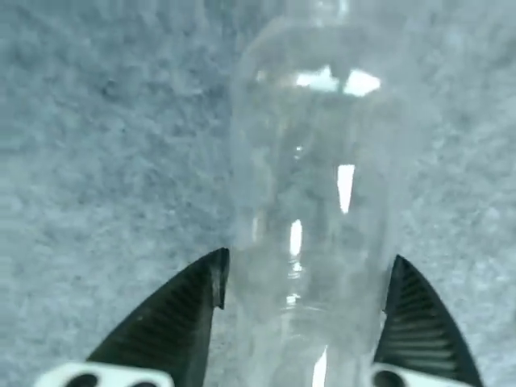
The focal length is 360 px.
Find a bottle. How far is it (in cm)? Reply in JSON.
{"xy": [323, 137], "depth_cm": 10.6}
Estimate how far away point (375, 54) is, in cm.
9.6
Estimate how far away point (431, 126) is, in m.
0.103
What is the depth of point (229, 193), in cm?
11.4
